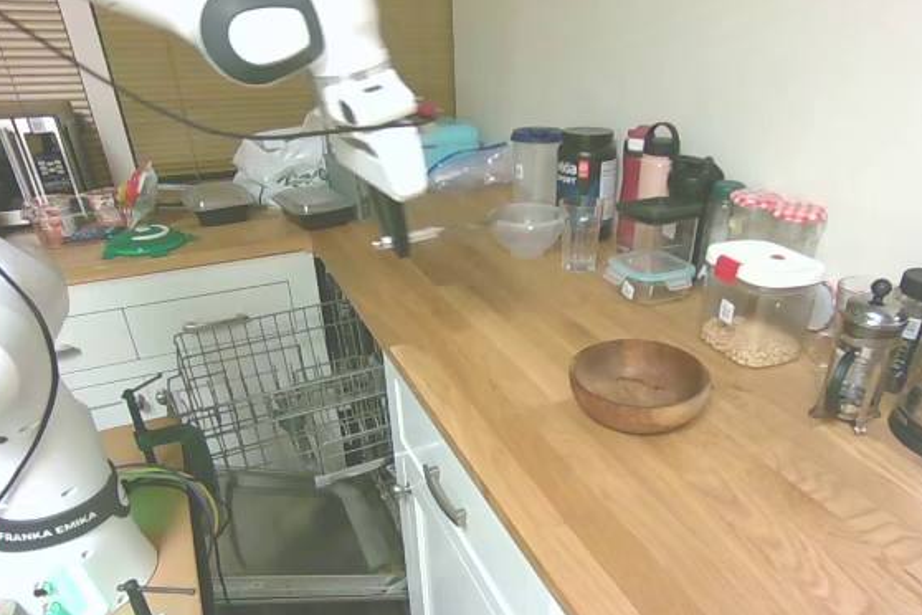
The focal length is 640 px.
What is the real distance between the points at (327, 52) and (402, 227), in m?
0.219
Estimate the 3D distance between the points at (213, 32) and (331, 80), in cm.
11.8
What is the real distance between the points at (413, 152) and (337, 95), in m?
0.096
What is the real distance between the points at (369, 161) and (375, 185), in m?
0.044
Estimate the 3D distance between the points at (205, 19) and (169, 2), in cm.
9.5
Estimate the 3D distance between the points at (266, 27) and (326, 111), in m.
0.114
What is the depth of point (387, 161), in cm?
67.0
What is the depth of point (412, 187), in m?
0.697
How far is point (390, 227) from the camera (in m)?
0.795
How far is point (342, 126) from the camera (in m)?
0.715
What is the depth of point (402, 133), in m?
0.671
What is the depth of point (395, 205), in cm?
78.1
